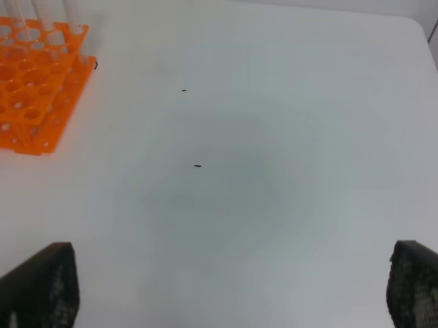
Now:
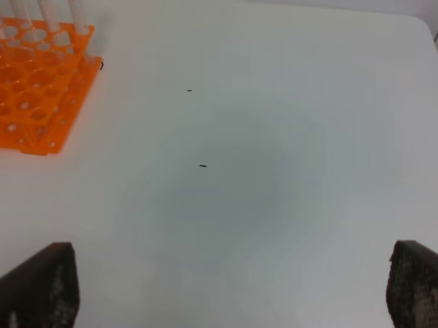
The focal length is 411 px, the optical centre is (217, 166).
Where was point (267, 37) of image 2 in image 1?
[262, 37]
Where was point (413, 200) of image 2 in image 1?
[406, 200]
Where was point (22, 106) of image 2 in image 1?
[16, 106]
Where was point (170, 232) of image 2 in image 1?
[164, 232]
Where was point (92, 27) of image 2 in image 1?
[86, 27]
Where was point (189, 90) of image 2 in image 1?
[183, 90]
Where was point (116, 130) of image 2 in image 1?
[110, 130]
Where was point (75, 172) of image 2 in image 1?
[69, 172]
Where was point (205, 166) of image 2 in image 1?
[200, 166]
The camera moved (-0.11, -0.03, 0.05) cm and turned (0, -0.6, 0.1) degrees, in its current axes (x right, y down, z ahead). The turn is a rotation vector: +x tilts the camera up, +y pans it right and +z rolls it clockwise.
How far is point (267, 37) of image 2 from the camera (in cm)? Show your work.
Match in image 1: (262, 37)
Lens distortion: small
Corrected for the turn = (262, 37) rotated by (0, 0.6, -0.1) degrees = (266, 37)
Shift in x = 266 - 267 = -1 px, too small to triangulate
Depth by eye: about 62.5 cm
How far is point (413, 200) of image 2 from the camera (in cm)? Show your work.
Match in image 1: (406, 200)
Lens distortion: small
Corrected for the turn = (406, 200) rotated by (0, 0.6, -0.1) degrees = (411, 200)
Shift in x = 411 - 413 = -2 px, too small to triangulate
Depth by eye: about 44.1 cm
